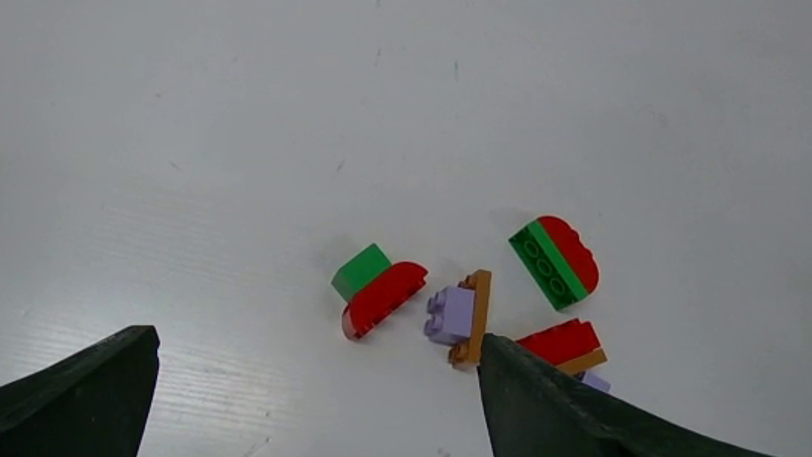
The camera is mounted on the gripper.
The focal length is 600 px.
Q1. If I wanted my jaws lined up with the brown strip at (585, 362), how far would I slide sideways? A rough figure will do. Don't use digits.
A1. Right: seventeen centimetres.

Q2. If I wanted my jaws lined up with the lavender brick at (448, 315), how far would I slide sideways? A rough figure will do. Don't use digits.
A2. Right: eight centimetres.

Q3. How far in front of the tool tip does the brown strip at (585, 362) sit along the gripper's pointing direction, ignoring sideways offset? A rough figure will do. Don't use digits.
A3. Twelve centimetres.

